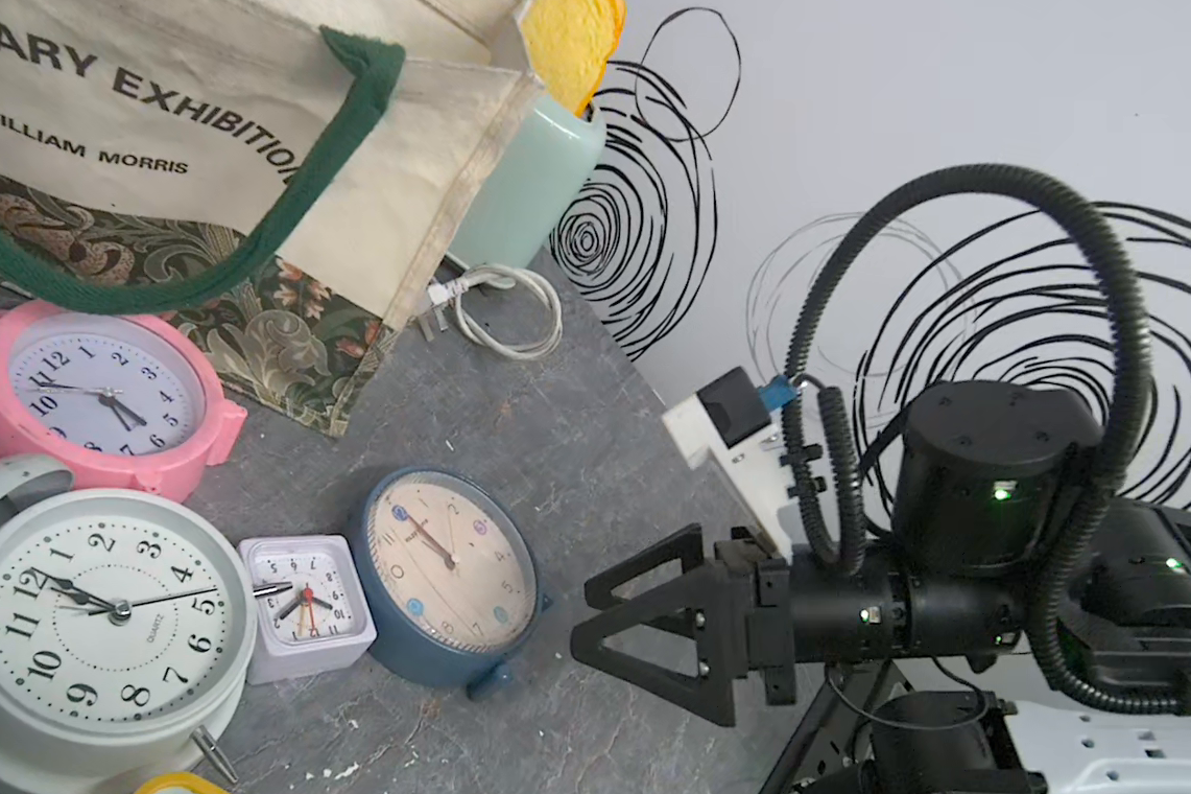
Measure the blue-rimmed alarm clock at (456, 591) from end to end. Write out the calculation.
Physical size ≈ 12.0 cm
Edges: (351, 532), (530, 632)
Size in the image = √((530 − 351)² + (632 − 532)²) = 205 px
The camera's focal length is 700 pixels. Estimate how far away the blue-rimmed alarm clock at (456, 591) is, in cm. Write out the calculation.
Distance from the camera = focal length × physical size / size in the image = 700 × 12.0 / 205 = 41.0 cm
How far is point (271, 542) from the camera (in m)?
0.354
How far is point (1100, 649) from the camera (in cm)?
29.0
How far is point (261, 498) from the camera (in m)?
0.399
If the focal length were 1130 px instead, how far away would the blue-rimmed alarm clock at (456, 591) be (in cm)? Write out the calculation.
Distance from the camera = focal length × physical size / size in the image = 1130 × 12.0 / 205 = 66.1 cm
